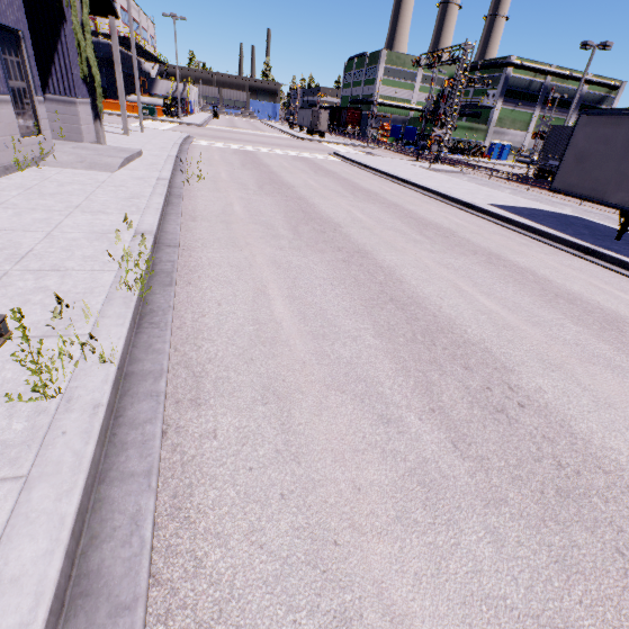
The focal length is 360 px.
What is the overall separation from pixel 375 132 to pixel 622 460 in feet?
250

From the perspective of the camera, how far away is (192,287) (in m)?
5.59

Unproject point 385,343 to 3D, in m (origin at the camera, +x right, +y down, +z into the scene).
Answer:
(0.95, 0.39, 4.75)

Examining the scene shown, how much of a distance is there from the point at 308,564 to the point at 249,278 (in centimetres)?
455

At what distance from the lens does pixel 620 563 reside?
8.10 feet

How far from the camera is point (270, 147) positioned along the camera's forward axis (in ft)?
95.4

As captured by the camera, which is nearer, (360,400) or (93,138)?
(360,400)

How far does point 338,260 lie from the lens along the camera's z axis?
24.4 ft

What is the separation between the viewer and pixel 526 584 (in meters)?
2.29

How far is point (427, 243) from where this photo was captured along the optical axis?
370 inches

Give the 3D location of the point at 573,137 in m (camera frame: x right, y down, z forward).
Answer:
(9.51, -6.48, 13.01)

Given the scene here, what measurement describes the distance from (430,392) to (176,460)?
8.66ft

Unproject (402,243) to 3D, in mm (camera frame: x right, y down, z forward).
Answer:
(2247, -1802, 9125)

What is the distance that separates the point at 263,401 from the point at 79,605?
6.29 ft

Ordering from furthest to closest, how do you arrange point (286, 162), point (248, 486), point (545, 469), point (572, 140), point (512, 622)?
1. point (286, 162)
2. point (572, 140)
3. point (545, 469)
4. point (248, 486)
5. point (512, 622)

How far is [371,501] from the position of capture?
271 centimetres

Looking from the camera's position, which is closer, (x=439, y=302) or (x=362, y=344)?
(x=362, y=344)

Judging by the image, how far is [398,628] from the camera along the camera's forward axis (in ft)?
6.63

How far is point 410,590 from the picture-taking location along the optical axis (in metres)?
2.20

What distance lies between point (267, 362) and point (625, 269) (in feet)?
33.6

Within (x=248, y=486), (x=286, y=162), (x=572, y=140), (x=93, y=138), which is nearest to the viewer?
(x=248, y=486)

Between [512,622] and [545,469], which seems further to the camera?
[545,469]

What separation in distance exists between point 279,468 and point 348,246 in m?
6.22
